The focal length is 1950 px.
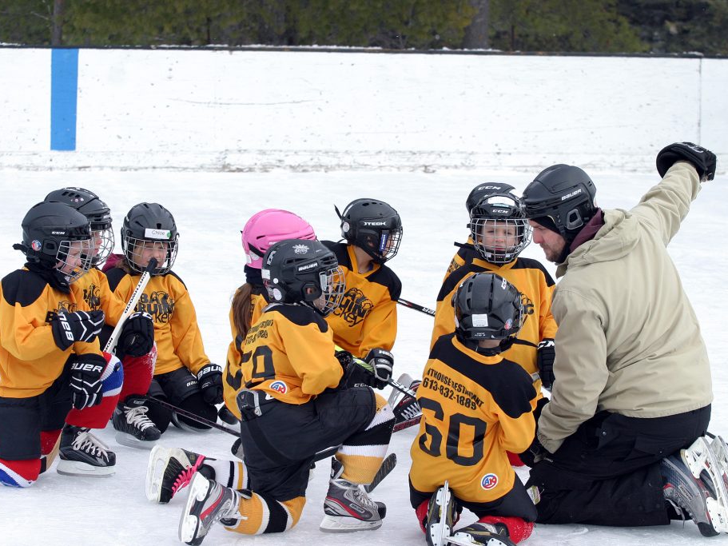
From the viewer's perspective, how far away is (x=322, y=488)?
6.98 m

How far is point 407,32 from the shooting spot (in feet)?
104

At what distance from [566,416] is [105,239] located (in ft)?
6.85

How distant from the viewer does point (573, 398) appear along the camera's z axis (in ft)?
19.8

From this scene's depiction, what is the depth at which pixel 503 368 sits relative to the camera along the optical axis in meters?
5.73

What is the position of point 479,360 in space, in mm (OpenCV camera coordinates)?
(340, 257, 5754)

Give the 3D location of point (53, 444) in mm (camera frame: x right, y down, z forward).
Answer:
(-1125, 623, 7074)

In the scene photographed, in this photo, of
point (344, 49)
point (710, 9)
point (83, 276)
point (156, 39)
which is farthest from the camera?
point (710, 9)

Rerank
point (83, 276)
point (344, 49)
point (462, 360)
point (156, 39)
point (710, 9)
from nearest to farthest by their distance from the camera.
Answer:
1. point (462, 360)
2. point (83, 276)
3. point (344, 49)
4. point (156, 39)
5. point (710, 9)

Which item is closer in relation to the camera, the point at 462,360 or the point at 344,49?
the point at 462,360

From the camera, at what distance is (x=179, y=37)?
31562 mm

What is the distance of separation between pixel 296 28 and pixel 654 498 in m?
25.9

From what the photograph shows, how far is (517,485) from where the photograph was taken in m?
5.98

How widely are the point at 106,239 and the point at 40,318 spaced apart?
28.8 inches

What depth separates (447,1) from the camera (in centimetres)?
3147

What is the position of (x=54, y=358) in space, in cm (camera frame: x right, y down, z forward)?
(-110, 30, 693)

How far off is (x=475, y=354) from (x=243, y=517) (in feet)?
2.84

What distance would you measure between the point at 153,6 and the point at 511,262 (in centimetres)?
2354

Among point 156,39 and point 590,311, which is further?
point 156,39

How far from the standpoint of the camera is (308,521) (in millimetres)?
6320

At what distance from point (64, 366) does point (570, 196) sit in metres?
2.00

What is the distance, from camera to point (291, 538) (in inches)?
236

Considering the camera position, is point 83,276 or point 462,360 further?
point 83,276
